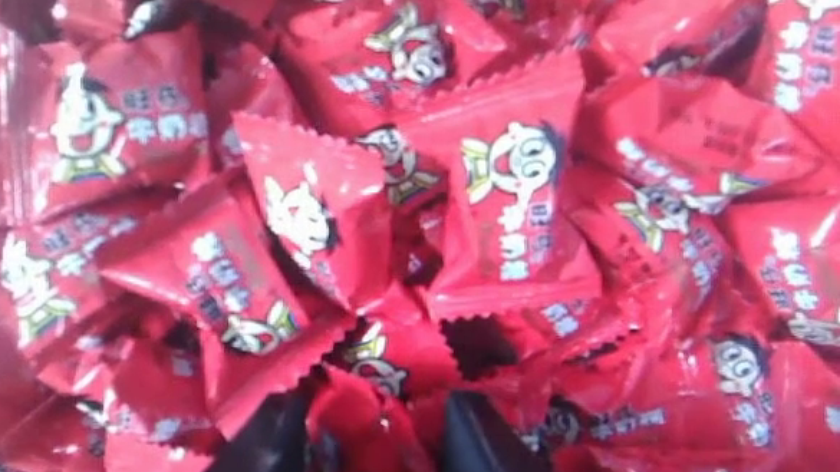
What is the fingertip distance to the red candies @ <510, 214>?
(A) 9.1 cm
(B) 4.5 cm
(B)
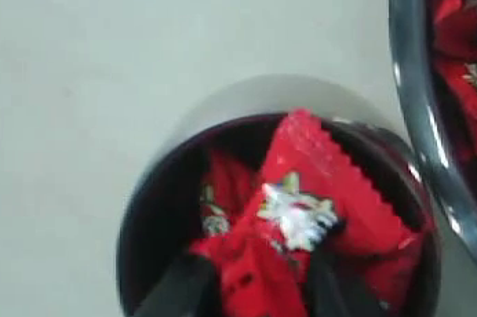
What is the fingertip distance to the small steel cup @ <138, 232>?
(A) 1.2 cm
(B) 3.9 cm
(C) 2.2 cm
(B)
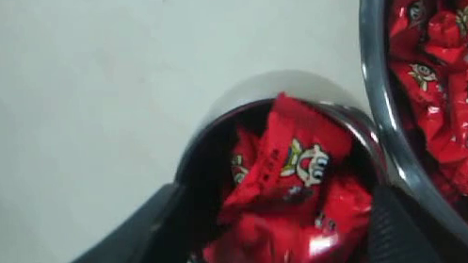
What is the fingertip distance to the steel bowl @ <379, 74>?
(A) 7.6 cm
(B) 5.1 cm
(A)
